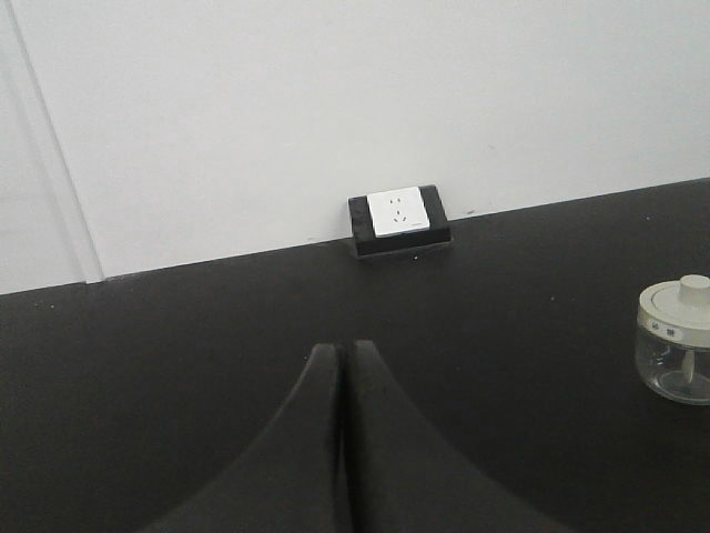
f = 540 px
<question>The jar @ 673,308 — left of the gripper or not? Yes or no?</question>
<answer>no</answer>
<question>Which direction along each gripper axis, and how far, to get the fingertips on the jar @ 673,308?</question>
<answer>265 millimetres to the right, 138 millimetres down, 279 millimetres forward</answer>
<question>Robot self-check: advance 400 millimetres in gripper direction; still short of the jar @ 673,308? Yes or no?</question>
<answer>no</answer>
